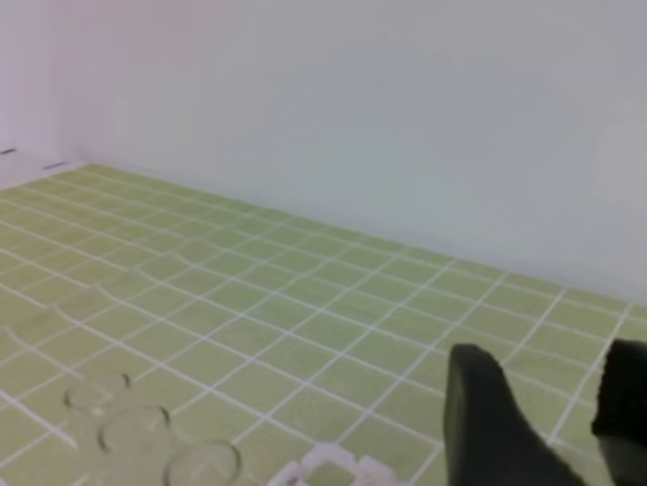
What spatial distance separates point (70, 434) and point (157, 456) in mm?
57

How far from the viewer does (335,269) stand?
0.532 metres

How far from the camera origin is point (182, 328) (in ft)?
1.477

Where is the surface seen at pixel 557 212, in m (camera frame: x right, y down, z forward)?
(0.193, -0.038, 0.487)

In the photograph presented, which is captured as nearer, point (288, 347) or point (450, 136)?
point (288, 347)

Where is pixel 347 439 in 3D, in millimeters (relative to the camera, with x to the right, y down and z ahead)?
(19, 99, 340)

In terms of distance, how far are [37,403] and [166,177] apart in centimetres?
43.3

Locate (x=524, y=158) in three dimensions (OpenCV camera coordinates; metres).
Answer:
(0.166, -0.080, 0.487)

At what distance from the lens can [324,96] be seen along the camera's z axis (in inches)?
22.70

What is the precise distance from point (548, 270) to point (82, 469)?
1.239 feet

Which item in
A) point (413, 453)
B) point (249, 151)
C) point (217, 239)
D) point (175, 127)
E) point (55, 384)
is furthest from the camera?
point (175, 127)

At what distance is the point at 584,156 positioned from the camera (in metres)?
0.459

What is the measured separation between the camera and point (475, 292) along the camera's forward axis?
19.26 inches

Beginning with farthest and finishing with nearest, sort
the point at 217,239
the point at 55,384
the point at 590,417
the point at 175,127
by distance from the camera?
the point at 175,127 > the point at 217,239 > the point at 55,384 > the point at 590,417

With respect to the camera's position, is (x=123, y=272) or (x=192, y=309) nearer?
(x=192, y=309)

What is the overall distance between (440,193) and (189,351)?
10.26 inches

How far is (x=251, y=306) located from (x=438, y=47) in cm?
25.3

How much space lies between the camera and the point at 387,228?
58.9 cm

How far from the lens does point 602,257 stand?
47.9 cm

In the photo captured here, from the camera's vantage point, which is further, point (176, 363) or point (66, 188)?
point (66, 188)

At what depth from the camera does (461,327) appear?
17.39 inches

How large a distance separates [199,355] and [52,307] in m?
0.148

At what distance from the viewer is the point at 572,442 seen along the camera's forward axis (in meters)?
0.335
